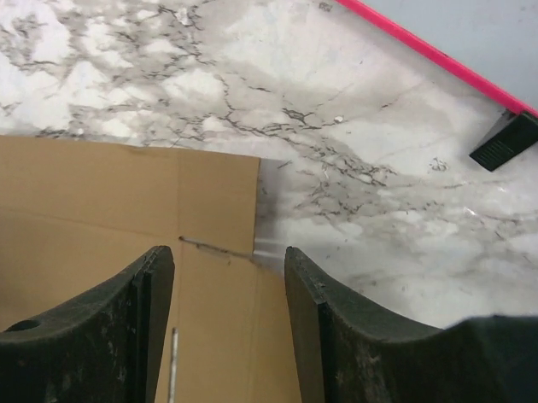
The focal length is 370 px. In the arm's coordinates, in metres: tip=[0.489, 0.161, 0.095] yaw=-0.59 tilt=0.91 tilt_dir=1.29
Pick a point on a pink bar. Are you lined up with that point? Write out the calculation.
Pink bar: pixel (423, 47)
Where the gripper would land, going straight down: (280, 236)
Error right in the image ≈ 0.075 m
Error up in the image ≈ 0.091 m
Image right, in the arm's axes = (cos(yaw), sin(yaw)) = (cos(-0.59), sin(-0.59)) = (0.831, -0.556)
Image up, in the arm's axes = (-sin(yaw), cos(yaw)) = (0.556, 0.831)
Move = error right * image right + error up * image up = 0.075 * (0.831, -0.556) + 0.091 * (0.556, 0.831) = (0.113, 0.034) m
New position = tip + move = (0.489, 0.161) + (0.113, 0.034) = (0.602, 0.195) m
Distance to move = sqrt(0.113^2 + 0.034^2) = 0.118 m
Lined up (within 0.02 m)? 0.118 >= 0.02, so no
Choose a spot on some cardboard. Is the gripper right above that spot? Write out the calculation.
Cardboard: pixel (15, 217)
Where the gripper would land, going straight down: (280, 236)
Error right in the image ≈ -0.221 m
Error up in the image ≈ 0.010 m
Image right, in the arm's axes = (cos(yaw), sin(yaw)) = (cos(-0.59), sin(-0.59)) = (0.831, -0.556)
Image up, in the arm's axes = (-sin(yaw), cos(yaw)) = (0.556, 0.831)
Move = error right * image right + error up * image up = -0.221 * (0.831, -0.556) + 0.010 * (0.556, 0.831) = (-0.178, 0.131) m
New position = tip + move = (0.489, 0.161) + (-0.178, 0.131) = (0.311, 0.292) m
Distance to move = sqrt((-0.178)^2 + 0.131^2) = 0.221 m
Lined up (within 0.02 m)? 0.221 >= 0.02, so no
